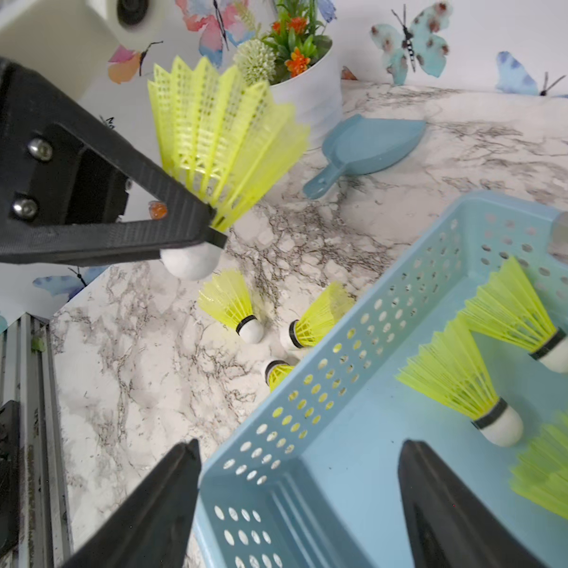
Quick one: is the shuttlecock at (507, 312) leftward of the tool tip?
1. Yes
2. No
2
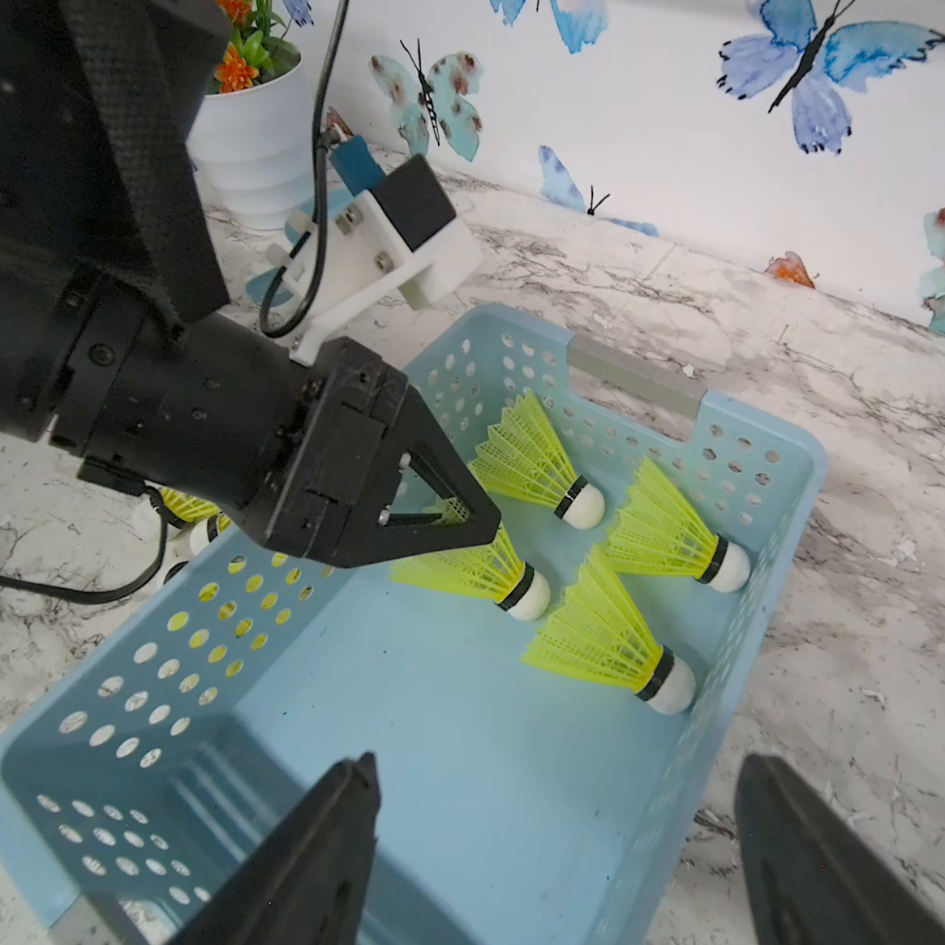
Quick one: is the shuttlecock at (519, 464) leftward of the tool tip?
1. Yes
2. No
1
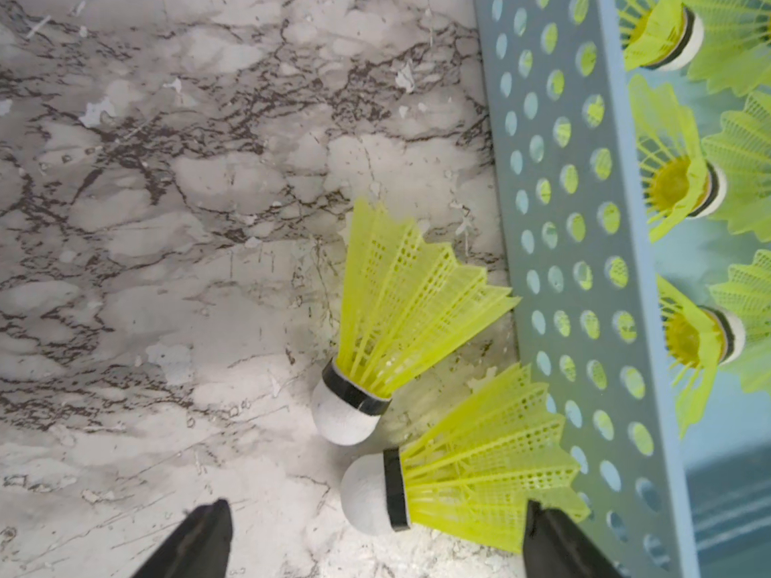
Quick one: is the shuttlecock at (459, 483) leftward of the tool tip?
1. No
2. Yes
1
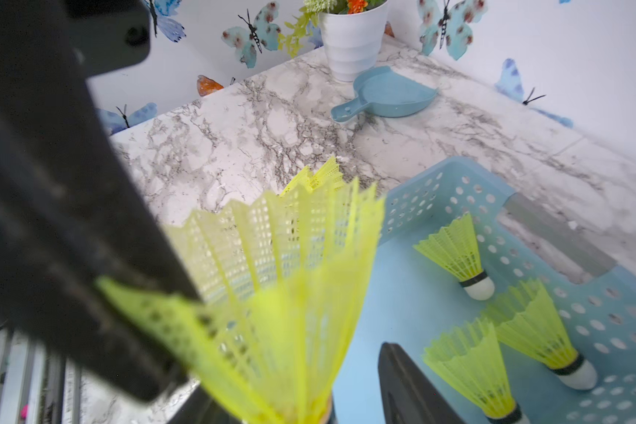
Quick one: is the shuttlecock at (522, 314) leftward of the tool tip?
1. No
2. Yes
1
